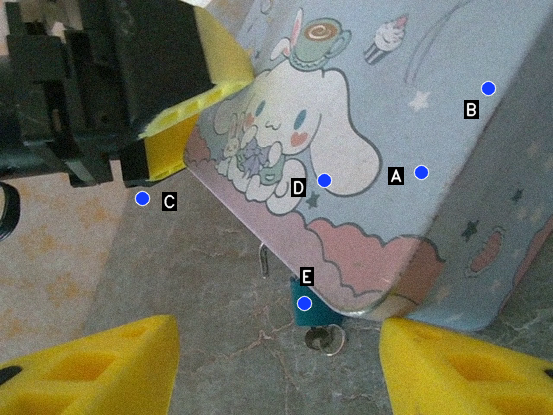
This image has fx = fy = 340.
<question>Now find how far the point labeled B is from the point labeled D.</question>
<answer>About 1.9in</answer>
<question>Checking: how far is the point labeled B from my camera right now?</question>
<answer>About 3.0in</answer>
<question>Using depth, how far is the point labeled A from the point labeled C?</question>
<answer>About 19.6in</answer>
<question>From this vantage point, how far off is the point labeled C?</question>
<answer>About 20.3in</answer>
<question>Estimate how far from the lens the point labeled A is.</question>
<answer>About 3.2in</answer>
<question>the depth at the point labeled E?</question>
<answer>About 6.5in</answer>
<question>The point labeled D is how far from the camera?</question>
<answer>About 4.2in</answer>
